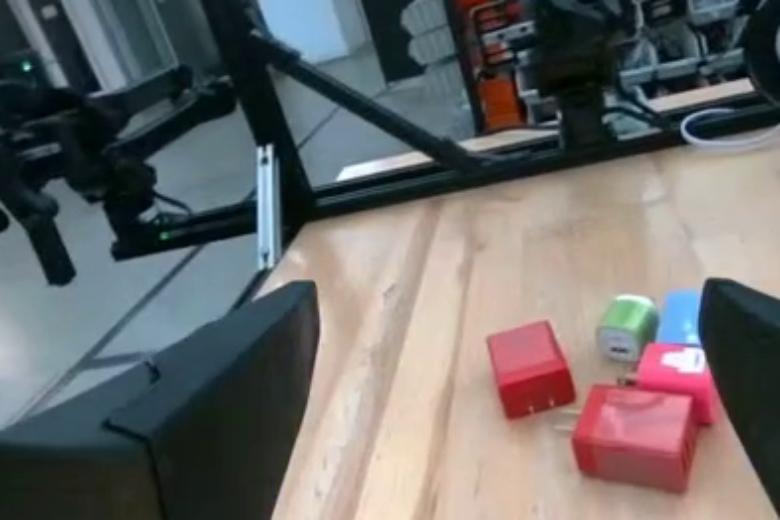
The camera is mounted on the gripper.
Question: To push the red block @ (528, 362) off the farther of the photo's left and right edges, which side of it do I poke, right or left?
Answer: right

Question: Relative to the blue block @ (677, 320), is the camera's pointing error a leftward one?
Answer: yes

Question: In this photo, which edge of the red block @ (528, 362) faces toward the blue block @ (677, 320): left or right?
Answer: right

